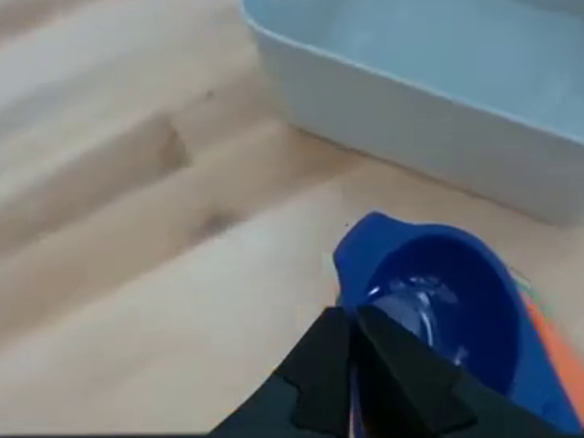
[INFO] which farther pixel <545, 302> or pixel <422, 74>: Pixel <422, 74>
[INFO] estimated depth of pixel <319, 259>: 26 centimetres
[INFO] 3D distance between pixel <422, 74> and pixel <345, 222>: 10 centimetres
